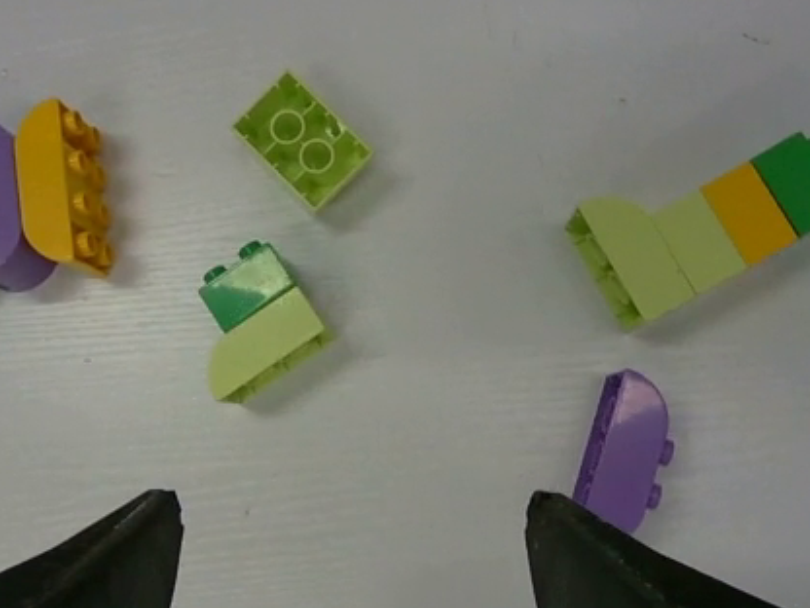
[request] How far forward must the end effector still travel before its fingertips come level with the lime brick, in inches?
[reply] 7.0 in
[request] Which direction and how far sideways to align the fingertips with the lime brick, in inches?
[reply] left: 0.7 in
[request] Is the target, the single purple lego, left or right of where the fingers are?
[reply] right
